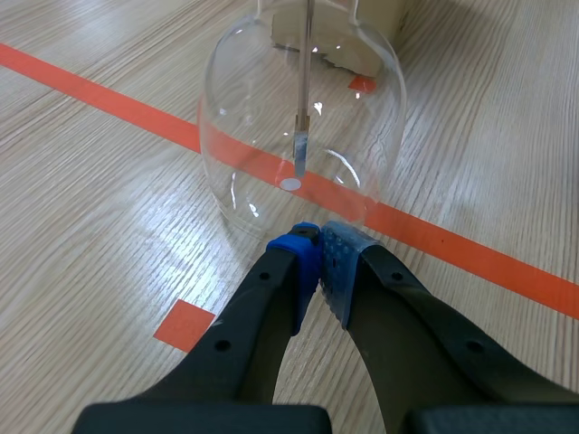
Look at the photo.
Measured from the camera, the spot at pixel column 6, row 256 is 175 millimeters away.
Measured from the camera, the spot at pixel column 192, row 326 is 159 millimeters away.
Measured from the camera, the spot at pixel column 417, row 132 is 238 millimeters away.
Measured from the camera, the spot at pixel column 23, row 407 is 139 millimeters away.
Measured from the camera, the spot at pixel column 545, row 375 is 152 millimeters away.
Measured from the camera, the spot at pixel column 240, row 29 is 294 millimeters away.
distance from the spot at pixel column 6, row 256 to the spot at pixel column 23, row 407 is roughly 76 millimeters
